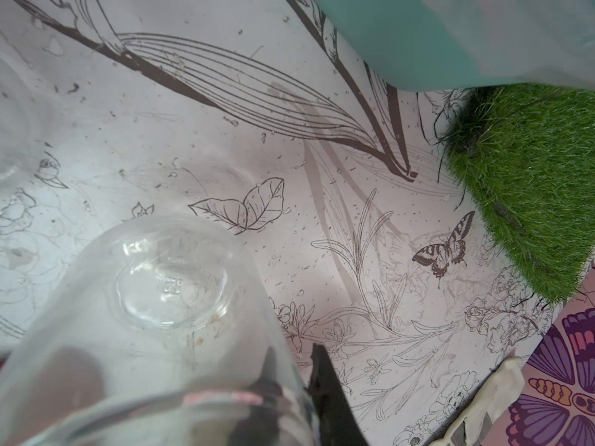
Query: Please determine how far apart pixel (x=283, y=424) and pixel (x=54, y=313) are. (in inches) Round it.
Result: Around 6 in.
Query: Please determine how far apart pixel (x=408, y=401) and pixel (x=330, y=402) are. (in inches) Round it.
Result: Around 14 in.
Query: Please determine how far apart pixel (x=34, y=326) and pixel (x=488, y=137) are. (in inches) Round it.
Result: Around 14 in.
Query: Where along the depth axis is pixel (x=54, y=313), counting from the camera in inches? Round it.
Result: Around 6 in.
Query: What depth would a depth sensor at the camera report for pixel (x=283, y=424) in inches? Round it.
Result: Around 6 in.
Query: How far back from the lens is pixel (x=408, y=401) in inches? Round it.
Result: Around 13 in.
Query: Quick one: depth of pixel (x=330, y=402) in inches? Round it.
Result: Around 3 in.
